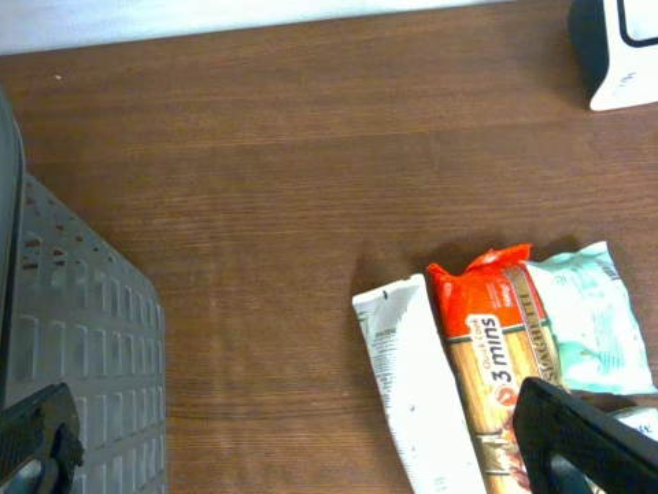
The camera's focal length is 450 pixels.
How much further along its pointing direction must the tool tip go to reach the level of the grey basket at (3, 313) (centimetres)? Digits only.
5.2
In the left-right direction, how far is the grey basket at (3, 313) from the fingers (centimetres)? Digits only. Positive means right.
-9.9
